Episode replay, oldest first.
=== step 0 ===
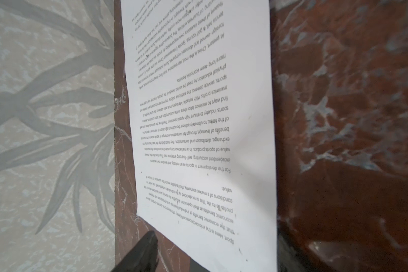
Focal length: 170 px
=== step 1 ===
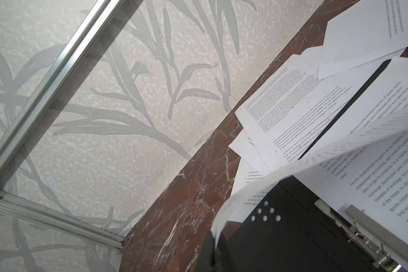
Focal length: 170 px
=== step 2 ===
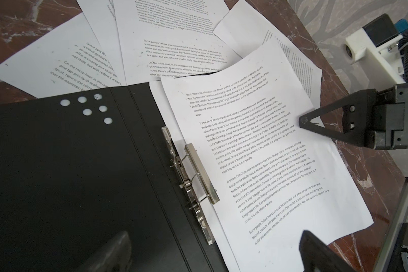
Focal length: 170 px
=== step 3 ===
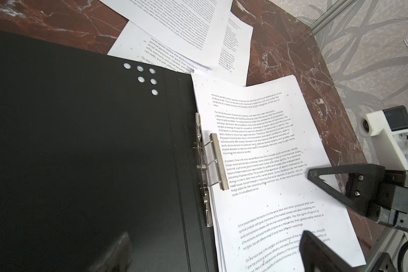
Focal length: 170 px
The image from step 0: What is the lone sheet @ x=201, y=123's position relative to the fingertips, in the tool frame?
0.9 cm to the left; 4.2 cm up; 6.0 cm forward.
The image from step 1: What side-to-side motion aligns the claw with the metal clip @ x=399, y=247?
15.8 cm to the right.
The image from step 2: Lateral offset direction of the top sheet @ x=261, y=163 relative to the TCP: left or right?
Right.
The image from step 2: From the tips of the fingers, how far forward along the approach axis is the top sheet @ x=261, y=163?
15.8 cm.
